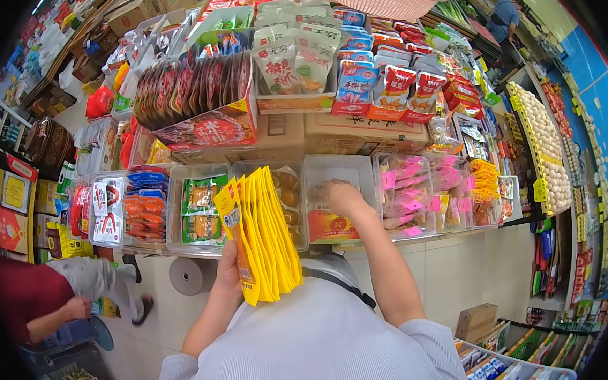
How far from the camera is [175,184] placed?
1.528ft

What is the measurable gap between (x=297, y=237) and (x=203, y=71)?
388mm

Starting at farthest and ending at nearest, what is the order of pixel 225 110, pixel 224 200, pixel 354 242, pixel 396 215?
pixel 354 242, pixel 396 215, pixel 224 200, pixel 225 110

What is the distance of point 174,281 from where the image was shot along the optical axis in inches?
39.87

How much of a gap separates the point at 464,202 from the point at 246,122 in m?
0.560

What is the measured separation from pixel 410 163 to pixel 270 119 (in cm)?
33.1

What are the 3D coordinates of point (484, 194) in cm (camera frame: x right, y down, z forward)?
(52.2, 1.2, 45.6)

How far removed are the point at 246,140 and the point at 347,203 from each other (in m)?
0.224

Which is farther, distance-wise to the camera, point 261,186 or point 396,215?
point 396,215

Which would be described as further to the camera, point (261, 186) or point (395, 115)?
point (395, 115)

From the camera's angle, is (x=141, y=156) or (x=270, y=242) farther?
(x=141, y=156)

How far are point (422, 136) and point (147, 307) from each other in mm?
1711

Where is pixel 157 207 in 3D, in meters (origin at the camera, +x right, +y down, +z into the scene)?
(-0.328, 0.038, 0.399)

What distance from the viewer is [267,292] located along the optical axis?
25.7 cm

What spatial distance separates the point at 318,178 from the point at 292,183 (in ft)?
0.355

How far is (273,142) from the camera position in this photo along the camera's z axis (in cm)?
39.2

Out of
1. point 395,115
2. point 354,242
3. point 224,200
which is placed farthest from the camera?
point 354,242

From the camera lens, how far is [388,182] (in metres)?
0.436

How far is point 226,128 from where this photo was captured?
0.311 m

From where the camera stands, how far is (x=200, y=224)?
470mm

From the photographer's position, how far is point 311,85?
0.336 m

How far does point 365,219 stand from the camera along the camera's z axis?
388mm

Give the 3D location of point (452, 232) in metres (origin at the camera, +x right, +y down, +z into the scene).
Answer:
(0.425, 0.120, 0.500)
